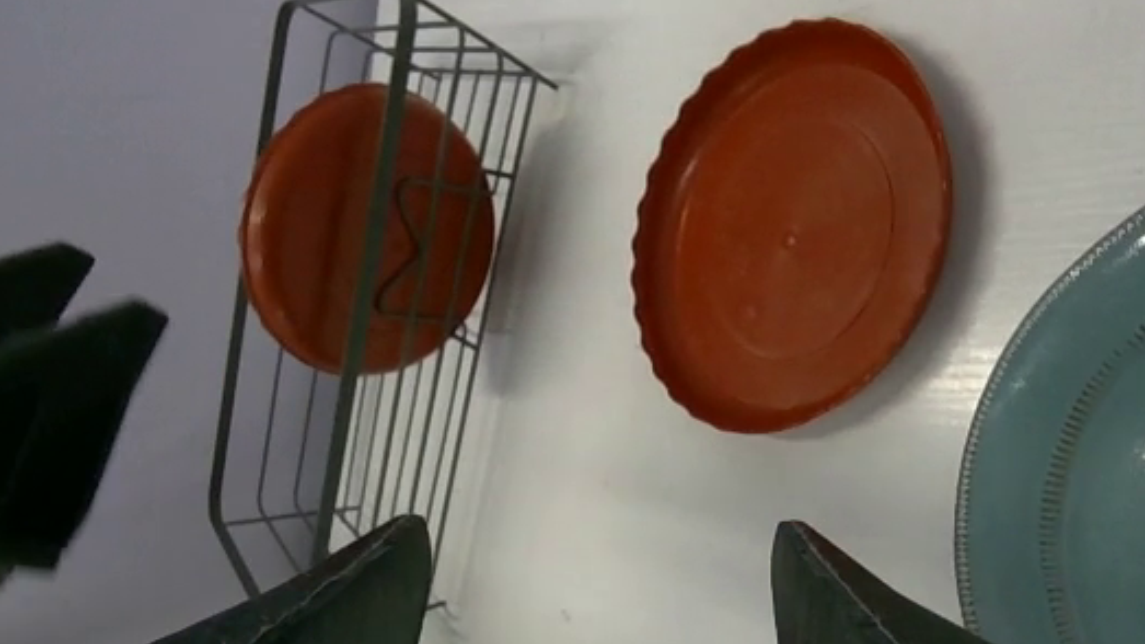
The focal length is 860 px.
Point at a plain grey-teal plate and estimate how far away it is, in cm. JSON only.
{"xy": [1132, 500], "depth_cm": 25.6}
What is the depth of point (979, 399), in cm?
30.2
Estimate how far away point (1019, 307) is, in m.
0.292
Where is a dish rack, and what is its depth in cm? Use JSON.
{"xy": [292, 454], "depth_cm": 81.7}
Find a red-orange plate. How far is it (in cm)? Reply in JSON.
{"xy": [311, 187], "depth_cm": 44.7}
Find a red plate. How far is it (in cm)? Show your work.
Location: (793, 226)
Edges: (751, 430), (833, 20)
Span in the image = √((833 − 751)² + (430 − 20)²) = 418 px
True span ≈ 16.9 cm
Depth = focal length × true span / span in the image = 860 × 16.9 / 418 = 34.8 cm
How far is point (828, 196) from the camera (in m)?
0.357
